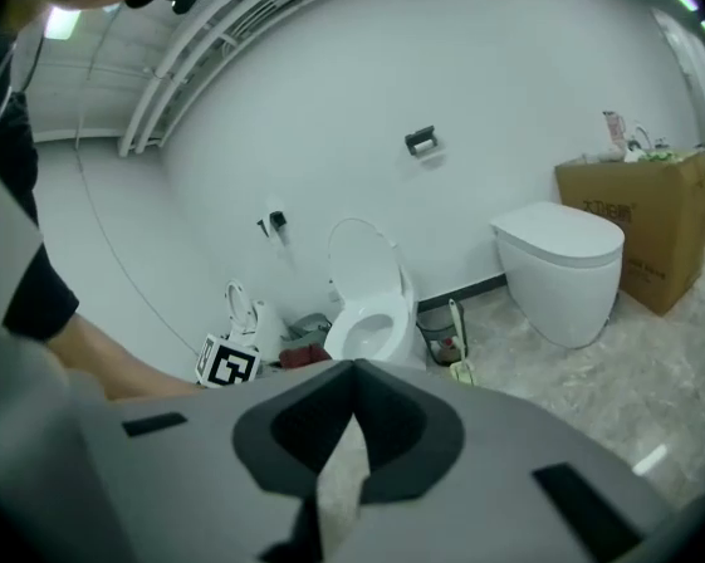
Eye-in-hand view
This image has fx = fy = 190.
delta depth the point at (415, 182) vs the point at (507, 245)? 0.230 m
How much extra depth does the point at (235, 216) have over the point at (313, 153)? 0.329 m
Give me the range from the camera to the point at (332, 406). 0.088 m
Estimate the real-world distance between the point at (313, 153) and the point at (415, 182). 0.688 m
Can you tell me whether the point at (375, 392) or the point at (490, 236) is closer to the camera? the point at (375, 392)
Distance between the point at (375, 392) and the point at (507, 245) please 1.075 m
